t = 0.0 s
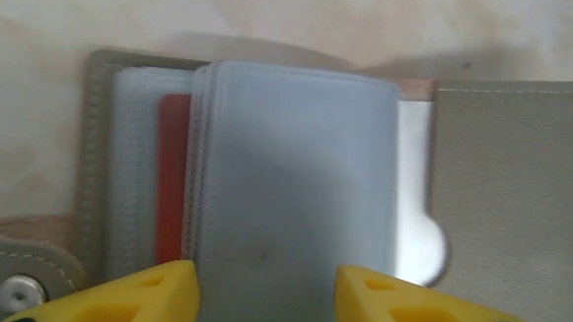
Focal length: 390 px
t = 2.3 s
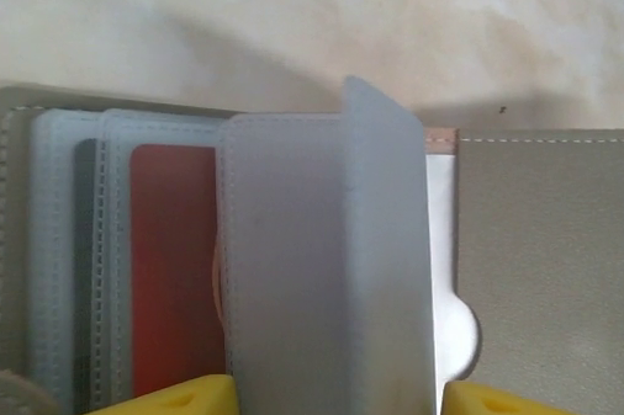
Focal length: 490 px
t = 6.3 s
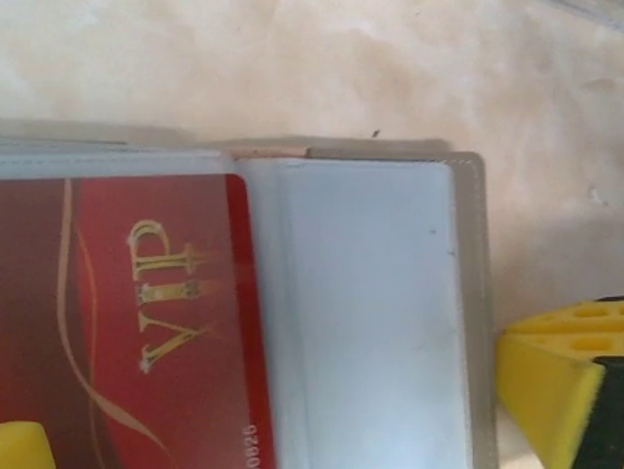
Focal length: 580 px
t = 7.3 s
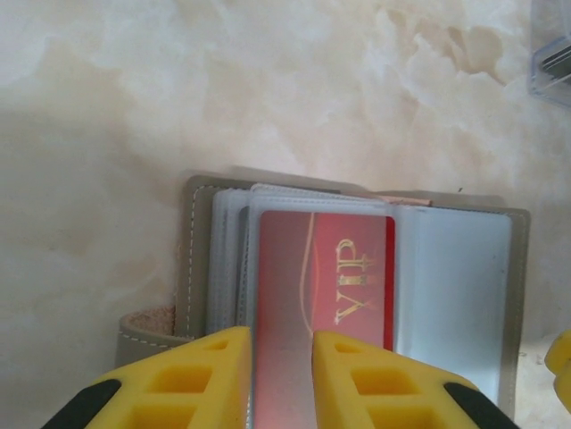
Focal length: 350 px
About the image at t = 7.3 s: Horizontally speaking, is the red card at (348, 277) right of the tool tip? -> Yes.
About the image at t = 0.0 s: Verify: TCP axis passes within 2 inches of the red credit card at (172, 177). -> Yes.
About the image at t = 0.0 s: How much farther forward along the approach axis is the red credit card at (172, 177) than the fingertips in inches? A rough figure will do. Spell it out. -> One inch.
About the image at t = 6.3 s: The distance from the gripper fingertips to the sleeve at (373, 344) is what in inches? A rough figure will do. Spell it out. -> Two inches.
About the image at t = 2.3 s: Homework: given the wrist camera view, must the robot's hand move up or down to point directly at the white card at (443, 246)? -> Up.
